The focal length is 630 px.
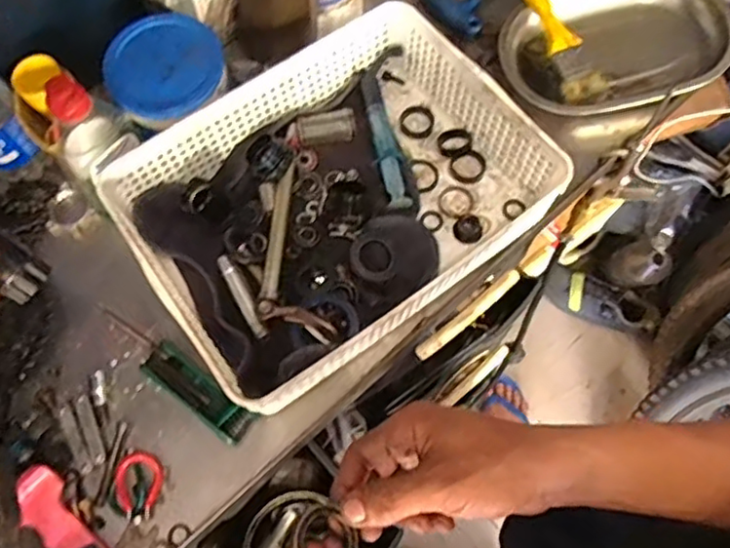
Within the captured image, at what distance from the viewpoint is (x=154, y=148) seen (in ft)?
1.765

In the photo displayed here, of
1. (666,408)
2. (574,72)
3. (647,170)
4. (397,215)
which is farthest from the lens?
(647,170)

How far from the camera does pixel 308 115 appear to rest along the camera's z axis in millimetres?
598

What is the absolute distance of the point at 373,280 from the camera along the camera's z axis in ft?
1.784

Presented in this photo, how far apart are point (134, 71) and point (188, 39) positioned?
2.15 inches

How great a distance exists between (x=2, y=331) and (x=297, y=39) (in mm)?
380

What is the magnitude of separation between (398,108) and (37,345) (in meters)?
0.405

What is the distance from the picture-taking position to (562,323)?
54.55 inches

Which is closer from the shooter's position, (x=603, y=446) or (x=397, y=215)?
(x=603, y=446)

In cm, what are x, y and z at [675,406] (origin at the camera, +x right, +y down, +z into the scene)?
(53.3, 22.6, 108.8)

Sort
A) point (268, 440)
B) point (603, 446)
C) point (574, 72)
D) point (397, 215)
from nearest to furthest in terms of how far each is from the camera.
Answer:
1. point (603, 446)
2. point (268, 440)
3. point (397, 215)
4. point (574, 72)

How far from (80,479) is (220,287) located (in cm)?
19.2

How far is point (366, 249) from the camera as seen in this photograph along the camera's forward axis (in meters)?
0.555

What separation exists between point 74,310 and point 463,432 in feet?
1.263

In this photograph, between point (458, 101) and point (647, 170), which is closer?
point (458, 101)

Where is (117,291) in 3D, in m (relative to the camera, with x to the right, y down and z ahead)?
(-0.234, 0.016, 0.587)

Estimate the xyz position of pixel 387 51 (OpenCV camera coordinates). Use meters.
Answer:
(0.022, -0.220, 0.619)

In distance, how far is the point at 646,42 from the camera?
0.674m

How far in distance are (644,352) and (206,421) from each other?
3.745 ft

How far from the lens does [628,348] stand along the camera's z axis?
1.383m

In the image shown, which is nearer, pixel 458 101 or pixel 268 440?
pixel 268 440

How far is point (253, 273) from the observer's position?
0.553m

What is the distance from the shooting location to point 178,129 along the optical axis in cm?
54.3
